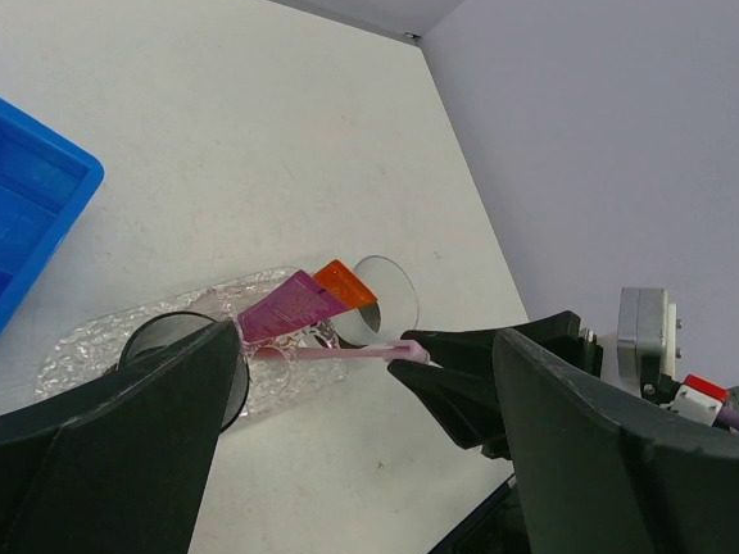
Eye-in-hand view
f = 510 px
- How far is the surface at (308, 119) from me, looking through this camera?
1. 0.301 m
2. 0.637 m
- 2
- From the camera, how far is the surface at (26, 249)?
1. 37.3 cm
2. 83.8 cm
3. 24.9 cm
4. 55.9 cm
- 1
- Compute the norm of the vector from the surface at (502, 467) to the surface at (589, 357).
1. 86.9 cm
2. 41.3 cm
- 2
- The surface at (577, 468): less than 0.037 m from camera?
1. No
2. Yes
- 1
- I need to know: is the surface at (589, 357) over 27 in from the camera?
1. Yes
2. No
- 2
